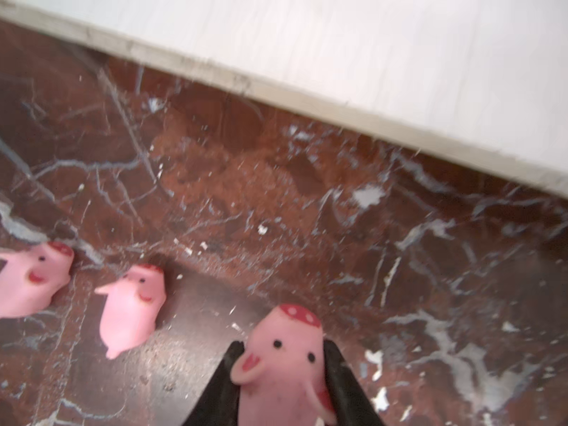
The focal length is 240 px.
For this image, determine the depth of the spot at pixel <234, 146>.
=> about 7.0 in
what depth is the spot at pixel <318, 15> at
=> about 4.7 in
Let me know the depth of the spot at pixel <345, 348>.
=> about 6.2 in
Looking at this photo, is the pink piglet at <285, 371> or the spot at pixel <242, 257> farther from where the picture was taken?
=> the spot at pixel <242, 257>
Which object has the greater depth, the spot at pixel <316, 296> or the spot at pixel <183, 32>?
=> the spot at pixel <316, 296>
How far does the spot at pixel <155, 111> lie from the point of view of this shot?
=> about 7.2 in
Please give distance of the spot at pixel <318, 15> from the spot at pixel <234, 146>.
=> about 3.6 in
